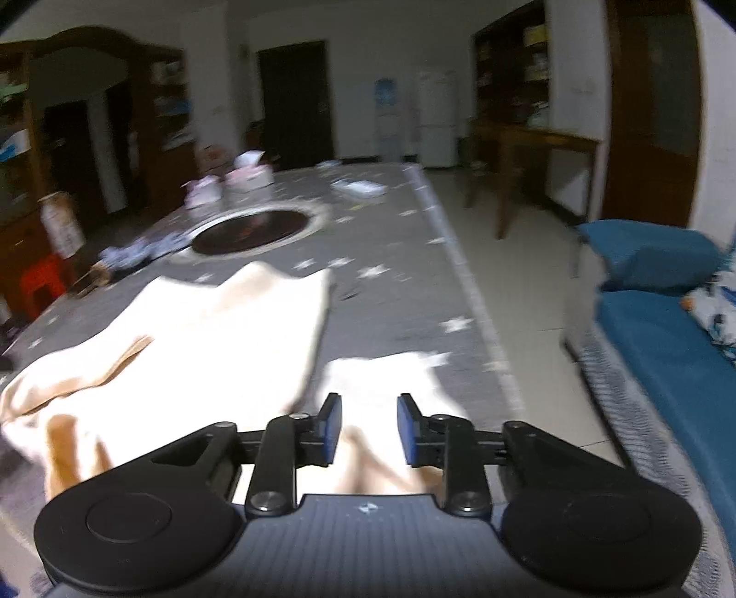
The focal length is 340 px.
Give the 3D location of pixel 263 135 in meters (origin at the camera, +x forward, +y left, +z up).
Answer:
(4.223, 1.476, 2.602)

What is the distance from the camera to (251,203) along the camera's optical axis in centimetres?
76.0

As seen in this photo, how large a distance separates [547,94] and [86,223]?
545.1 cm

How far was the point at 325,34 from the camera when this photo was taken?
347.4 centimetres

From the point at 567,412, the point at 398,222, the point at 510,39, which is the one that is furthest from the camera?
the point at 510,39

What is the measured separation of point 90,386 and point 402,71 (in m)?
4.982

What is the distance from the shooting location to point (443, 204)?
2.892m

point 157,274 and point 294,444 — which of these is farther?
point 157,274

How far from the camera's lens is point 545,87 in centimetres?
226.2

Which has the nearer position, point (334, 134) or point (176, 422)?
point (176, 422)

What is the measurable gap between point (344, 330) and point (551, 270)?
6.167 ft

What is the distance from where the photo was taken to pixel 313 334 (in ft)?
0.964

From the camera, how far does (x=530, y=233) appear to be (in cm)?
228.1

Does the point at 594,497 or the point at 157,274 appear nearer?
the point at 594,497

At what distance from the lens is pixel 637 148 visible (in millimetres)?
1414

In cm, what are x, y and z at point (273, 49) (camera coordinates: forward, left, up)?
(355.7, 132.0, 374.8)

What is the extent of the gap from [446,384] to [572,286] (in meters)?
1.117

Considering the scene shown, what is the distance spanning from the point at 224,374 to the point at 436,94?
460.3 cm

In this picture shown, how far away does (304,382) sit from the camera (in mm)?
251

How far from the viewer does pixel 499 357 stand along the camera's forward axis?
0.271 meters

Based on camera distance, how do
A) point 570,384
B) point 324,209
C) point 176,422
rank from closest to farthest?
point 176,422 → point 324,209 → point 570,384

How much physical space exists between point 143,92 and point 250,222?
3.660 metres

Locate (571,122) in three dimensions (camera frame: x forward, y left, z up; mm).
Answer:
(1980, -1574, 1513)
